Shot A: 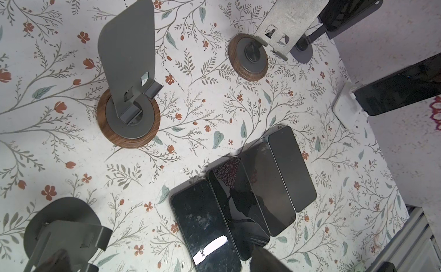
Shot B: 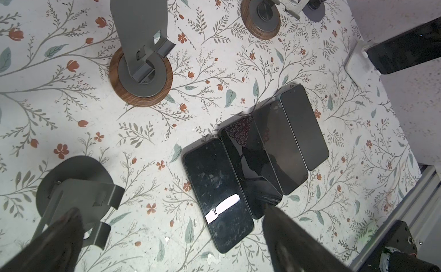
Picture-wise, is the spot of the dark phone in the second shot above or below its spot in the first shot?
above
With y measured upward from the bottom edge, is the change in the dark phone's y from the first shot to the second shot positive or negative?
positive
